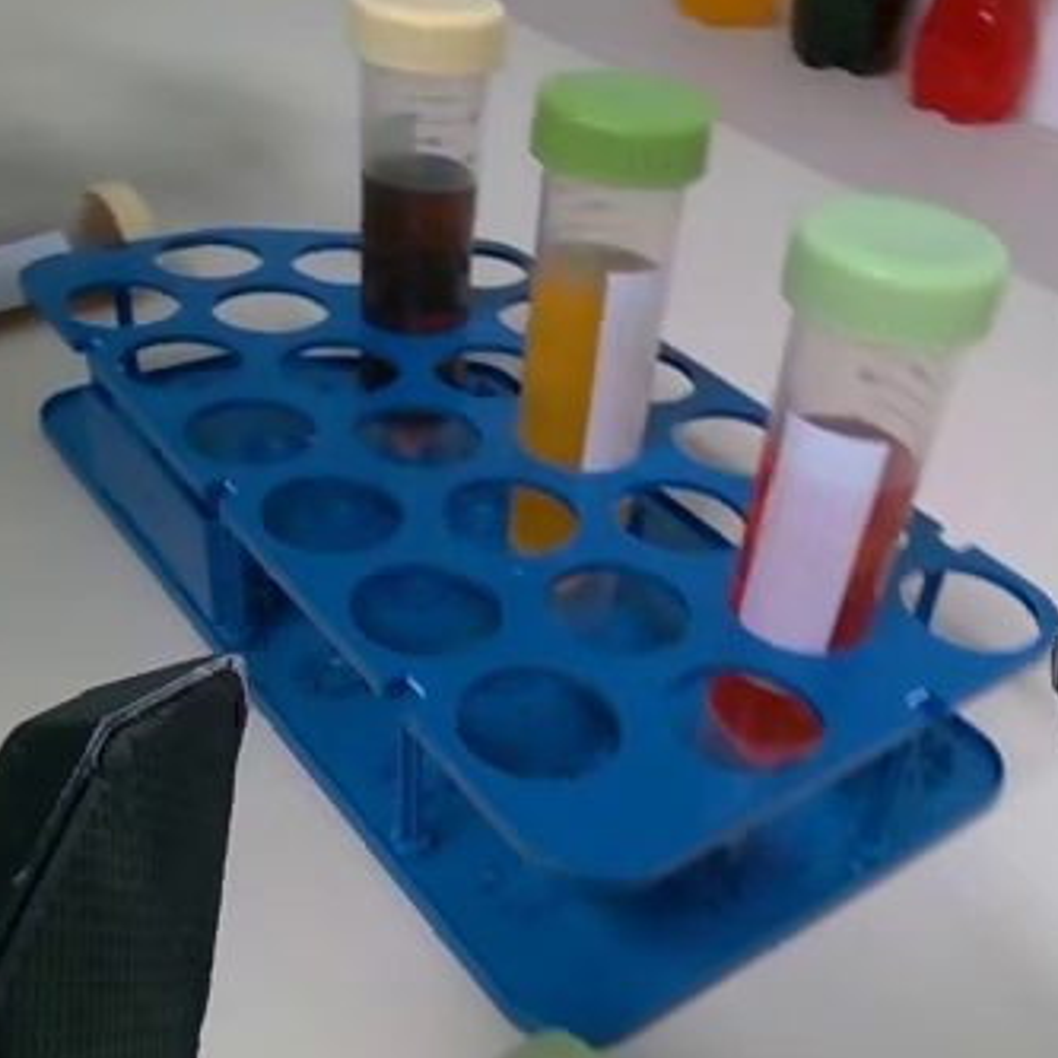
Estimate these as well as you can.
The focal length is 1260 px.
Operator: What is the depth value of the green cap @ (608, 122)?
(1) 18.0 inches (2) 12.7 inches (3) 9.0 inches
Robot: 3
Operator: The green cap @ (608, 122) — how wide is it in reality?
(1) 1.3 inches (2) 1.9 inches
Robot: 1
